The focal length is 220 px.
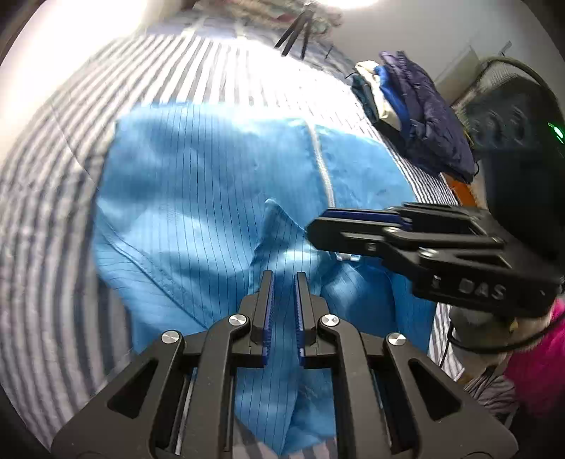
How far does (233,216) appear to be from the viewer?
0.511 ft

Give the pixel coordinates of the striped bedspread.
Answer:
(53, 198)

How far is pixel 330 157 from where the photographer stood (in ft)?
0.76

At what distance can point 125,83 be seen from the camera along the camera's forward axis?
0.23m

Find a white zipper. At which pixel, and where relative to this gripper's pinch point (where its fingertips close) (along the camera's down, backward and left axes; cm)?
(323,166), offset (-9.7, -8.9, -4.2)

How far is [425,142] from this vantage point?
39.1 centimetres

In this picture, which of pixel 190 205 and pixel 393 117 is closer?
pixel 190 205

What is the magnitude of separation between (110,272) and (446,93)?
262.8cm

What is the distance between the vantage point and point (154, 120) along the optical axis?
0.500ft

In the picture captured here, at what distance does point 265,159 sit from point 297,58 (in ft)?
2.19

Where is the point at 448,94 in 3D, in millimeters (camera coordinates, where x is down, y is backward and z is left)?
(-1358, -1448, -1697)

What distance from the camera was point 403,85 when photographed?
40.0 cm

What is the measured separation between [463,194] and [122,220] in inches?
88.72

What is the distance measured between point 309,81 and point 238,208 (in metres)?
0.49

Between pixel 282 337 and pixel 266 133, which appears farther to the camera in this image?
pixel 266 133

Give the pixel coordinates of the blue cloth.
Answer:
(275, 226)

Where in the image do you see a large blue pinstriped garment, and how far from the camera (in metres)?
(198, 198), 0.150 metres

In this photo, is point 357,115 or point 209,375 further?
point 357,115

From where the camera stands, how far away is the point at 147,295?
0.11 meters

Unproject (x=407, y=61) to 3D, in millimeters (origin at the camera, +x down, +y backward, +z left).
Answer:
(-482, -423, -363)

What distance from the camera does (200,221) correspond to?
0.14 m
